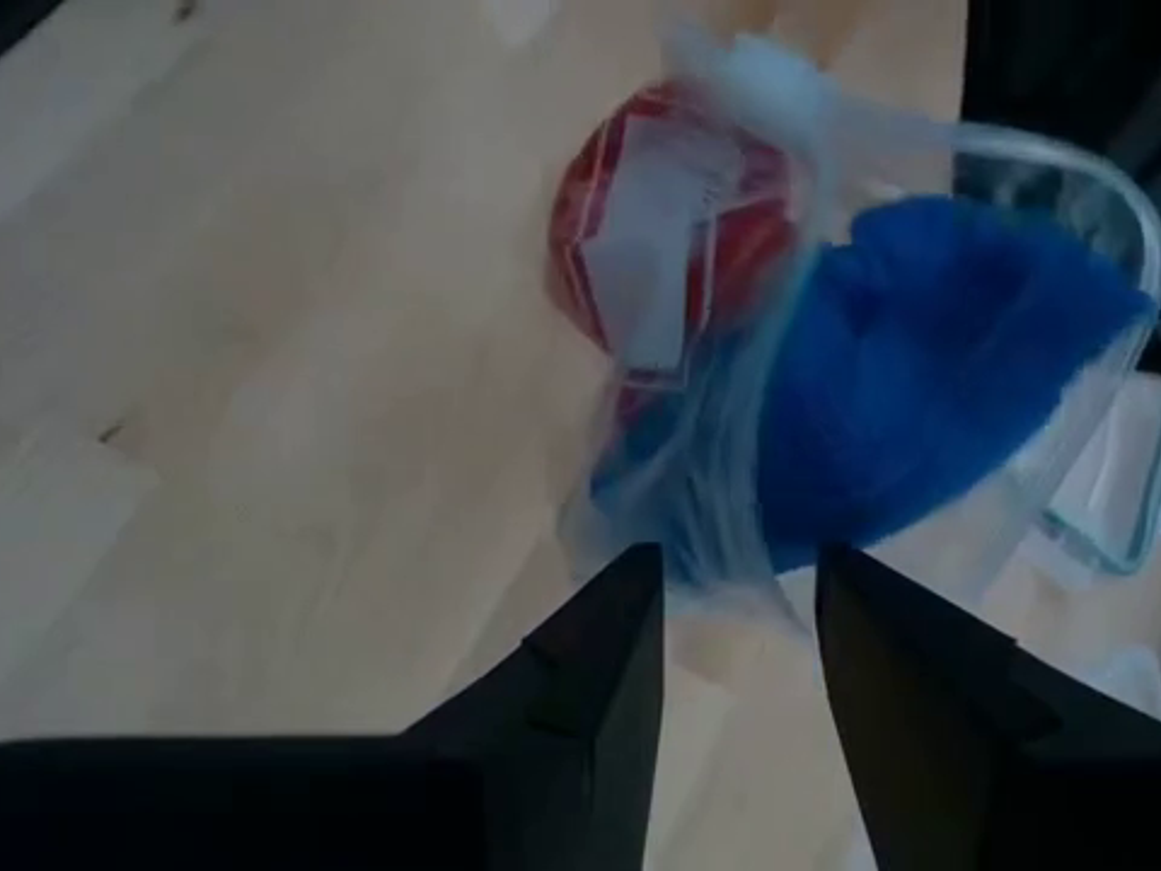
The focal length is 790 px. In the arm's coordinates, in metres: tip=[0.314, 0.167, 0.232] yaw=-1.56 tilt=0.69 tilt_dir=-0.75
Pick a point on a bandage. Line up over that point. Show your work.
Bandage: pixel (946, 364)
Where the gripper would land: (733, 573)
Gap right in the picture ≈ 0.023 m
Gap up in the picture ≈ 0.030 m
Picture right, in the arm's axes = (cos(yaw), sin(yaw)) = (cos(-1.56), sin(-1.56)) = (0.011, -1.000)
Picture up, in the arm's axes = (-sin(yaw), cos(yaw)) = (1.000, 0.011)
Move = gap right · picture right + gap up · picture up = 0.023 · (0.011, -1.000) + 0.030 · (1.000, 0.011) = (0.030, -0.023) m
Target = tip + move = (0.314, 0.167) + (0.030, -0.023) = (0.344, 0.144) m
Length of the move = √(0.030² + (-0.023)²) = 0.038 m
Lined up to begin with (within 0.02 m)? 0.038 ≥ 0.02, so no
